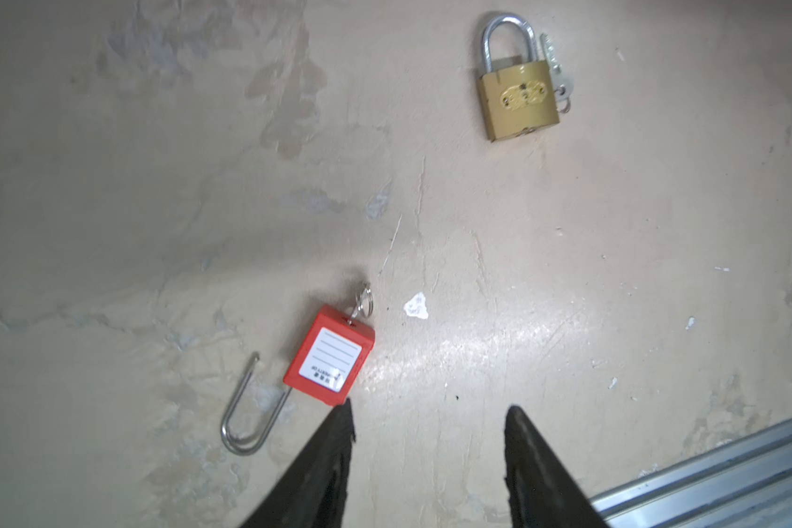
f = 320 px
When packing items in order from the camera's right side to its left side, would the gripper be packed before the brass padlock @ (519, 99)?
no

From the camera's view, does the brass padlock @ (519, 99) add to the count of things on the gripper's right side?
yes

